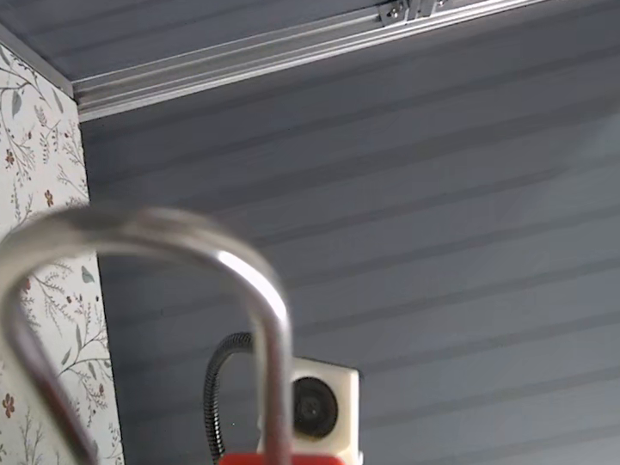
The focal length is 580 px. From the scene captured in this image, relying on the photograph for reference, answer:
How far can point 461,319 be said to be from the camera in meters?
0.711

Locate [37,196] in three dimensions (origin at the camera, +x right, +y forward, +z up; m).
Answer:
(-0.278, 0.571, 0.034)

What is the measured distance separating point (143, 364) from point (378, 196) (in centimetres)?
35.9

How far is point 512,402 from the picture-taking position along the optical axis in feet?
2.284

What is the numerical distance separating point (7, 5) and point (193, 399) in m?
0.467

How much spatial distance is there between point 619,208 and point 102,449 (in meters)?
0.644

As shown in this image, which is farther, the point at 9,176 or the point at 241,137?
the point at 241,137

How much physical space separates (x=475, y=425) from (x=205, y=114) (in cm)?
49.3

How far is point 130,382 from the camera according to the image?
0.727 meters

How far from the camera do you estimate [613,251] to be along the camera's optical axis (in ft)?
2.324

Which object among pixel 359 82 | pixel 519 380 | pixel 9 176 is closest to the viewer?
pixel 9 176

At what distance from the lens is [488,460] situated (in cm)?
69.1

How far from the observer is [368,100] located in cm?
74.9

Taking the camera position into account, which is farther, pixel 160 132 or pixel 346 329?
pixel 160 132

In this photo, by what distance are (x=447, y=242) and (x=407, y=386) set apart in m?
0.169

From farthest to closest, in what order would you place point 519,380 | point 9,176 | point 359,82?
point 359,82, point 519,380, point 9,176

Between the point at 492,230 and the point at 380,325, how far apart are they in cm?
17.3

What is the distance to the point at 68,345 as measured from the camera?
1.887ft

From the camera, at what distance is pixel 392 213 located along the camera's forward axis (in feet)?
2.396

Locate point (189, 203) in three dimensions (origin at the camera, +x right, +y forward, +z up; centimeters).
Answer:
(-16.0, 75.1, 3.6)

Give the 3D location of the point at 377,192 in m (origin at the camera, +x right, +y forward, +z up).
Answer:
(0.082, 0.735, 0.047)

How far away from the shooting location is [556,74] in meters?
0.738

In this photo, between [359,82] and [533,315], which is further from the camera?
[359,82]
